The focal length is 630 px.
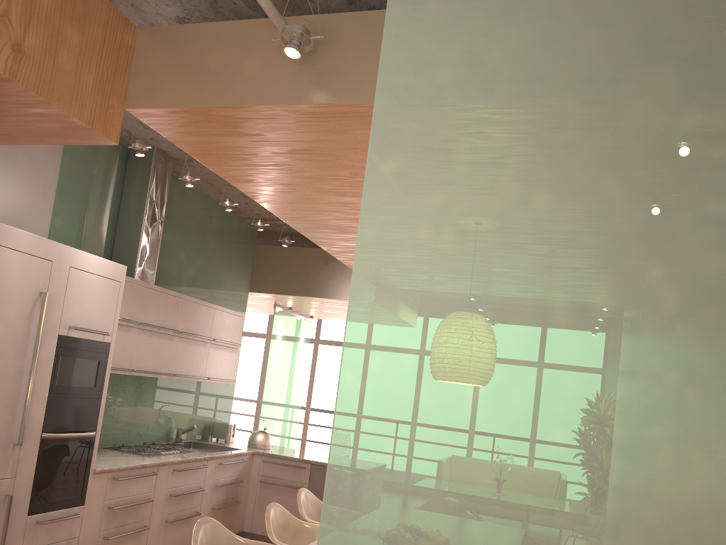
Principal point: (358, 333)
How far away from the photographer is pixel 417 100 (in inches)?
52.6

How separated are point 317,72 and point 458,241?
65.7 inches

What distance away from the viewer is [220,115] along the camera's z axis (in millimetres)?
2840

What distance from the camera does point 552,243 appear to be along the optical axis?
3.98 ft

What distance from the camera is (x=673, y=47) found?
1189 mm

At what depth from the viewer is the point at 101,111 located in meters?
2.77

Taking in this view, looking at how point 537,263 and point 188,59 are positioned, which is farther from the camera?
point 188,59

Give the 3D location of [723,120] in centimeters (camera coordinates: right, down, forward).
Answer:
(67, -39, 115)

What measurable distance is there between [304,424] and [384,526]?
34.7 ft

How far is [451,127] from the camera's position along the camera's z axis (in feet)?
4.28

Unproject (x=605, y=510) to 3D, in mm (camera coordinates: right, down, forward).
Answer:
(445, 319, 1126)

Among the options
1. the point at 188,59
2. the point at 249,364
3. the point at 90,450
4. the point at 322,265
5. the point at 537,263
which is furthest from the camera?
the point at 249,364

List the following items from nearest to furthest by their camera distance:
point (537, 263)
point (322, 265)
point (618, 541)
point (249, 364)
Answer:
point (618, 541) < point (537, 263) < point (322, 265) < point (249, 364)

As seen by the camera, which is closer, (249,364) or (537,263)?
(537,263)

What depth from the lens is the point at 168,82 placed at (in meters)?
2.85

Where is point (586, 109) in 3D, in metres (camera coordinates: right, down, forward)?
(0.45, -0.44, 1.22)

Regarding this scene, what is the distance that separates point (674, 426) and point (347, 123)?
6.75 feet

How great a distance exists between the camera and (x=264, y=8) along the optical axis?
2.54m

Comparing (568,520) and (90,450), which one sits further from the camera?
(90,450)

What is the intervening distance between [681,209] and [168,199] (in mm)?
5304

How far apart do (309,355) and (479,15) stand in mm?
10646

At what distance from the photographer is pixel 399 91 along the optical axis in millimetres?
1349

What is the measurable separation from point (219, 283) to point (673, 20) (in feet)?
19.5
